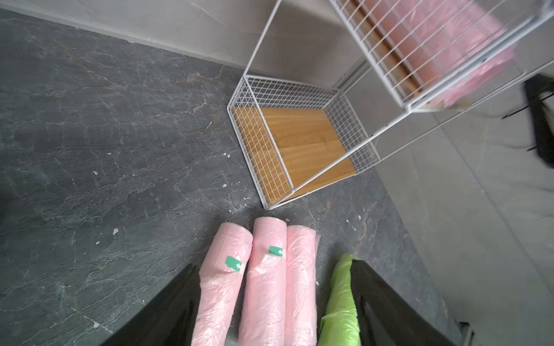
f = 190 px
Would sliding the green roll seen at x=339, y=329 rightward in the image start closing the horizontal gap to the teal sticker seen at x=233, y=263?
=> no
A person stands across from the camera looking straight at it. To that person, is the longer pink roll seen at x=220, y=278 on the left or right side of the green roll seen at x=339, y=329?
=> right
